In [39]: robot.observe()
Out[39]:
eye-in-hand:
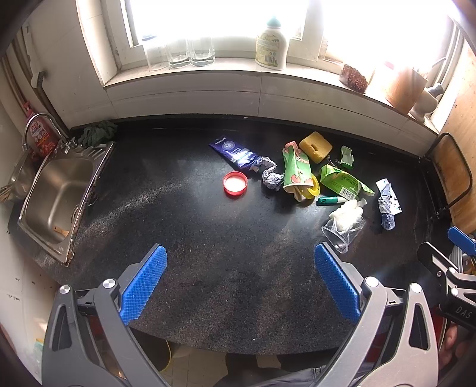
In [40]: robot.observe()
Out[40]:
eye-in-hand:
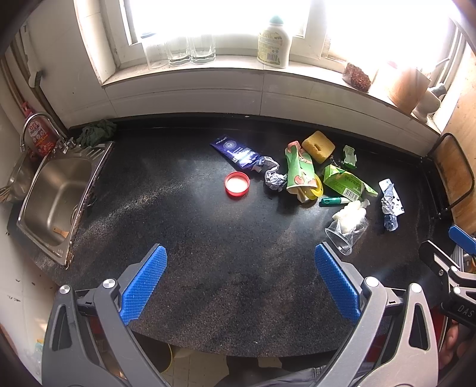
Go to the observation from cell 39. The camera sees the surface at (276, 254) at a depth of 326 mm.
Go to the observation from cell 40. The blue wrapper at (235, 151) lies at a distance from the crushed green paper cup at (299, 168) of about 154 mm.
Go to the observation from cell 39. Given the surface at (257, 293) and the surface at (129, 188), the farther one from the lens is the surface at (129, 188).
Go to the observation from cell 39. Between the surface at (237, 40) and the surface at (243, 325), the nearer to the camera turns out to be the surface at (243, 325).
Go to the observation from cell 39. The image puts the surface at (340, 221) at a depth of 322 mm.
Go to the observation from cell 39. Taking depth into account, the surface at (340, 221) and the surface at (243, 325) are 269 mm apart.
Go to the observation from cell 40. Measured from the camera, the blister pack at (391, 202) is 348 mm away.
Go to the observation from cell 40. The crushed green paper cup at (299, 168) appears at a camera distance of 337 mm.
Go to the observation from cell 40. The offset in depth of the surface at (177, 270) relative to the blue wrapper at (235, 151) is -113 mm.
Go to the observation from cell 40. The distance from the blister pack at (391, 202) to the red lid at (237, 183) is 401 mm.
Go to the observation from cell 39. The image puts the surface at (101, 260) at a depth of 301 mm.
